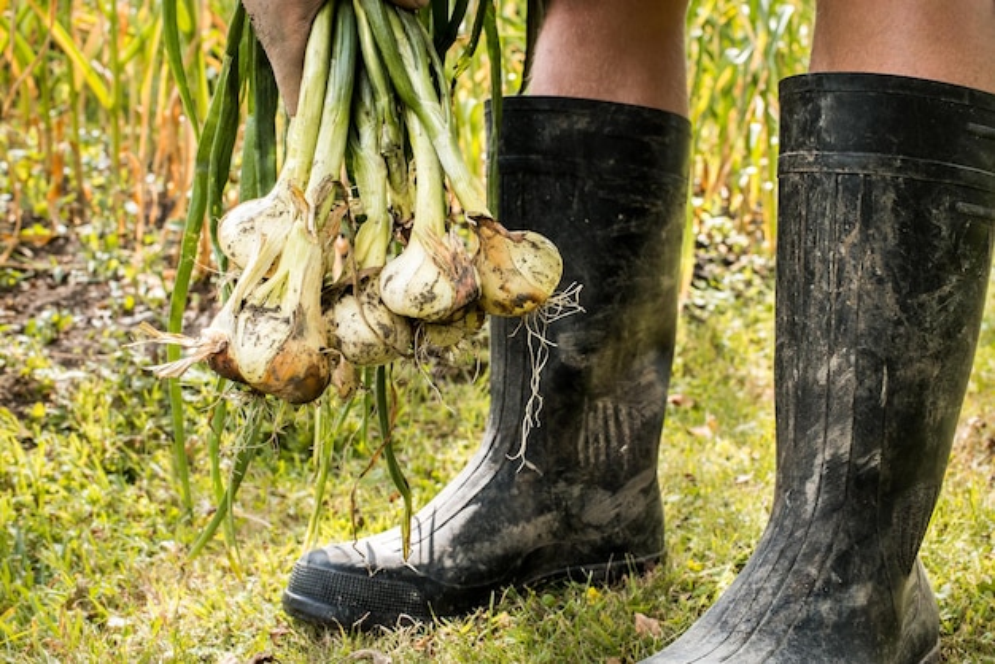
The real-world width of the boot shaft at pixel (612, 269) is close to 0.14 m.
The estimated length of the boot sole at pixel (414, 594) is 0.27 m.
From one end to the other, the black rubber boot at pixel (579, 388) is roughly 0.39 m.
